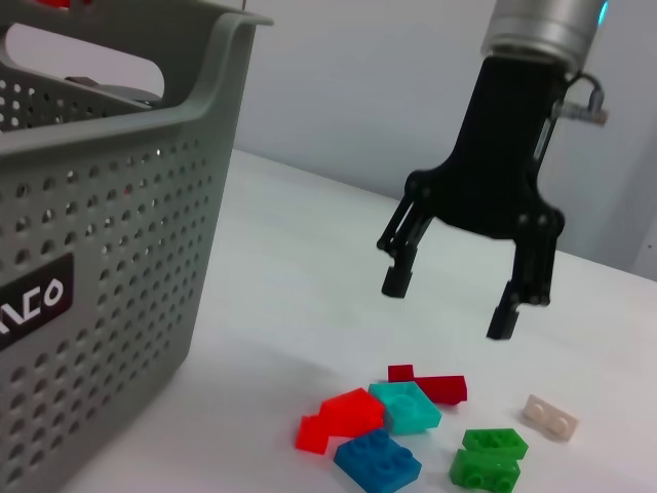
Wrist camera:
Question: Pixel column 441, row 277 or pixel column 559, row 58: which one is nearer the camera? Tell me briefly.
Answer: I'd say pixel column 559, row 58.

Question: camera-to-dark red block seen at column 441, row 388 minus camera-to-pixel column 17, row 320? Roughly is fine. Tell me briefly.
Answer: The gap is 193 millimeters.

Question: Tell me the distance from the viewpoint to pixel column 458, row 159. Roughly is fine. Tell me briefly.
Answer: Roughly 336 millimeters from the viewpoint.

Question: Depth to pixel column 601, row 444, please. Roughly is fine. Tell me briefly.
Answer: Around 384 millimeters.

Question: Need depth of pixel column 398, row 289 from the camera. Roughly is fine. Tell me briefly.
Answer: It's roughly 395 millimeters from the lens.

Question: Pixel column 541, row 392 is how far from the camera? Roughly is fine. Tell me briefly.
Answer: That's 426 millimeters.

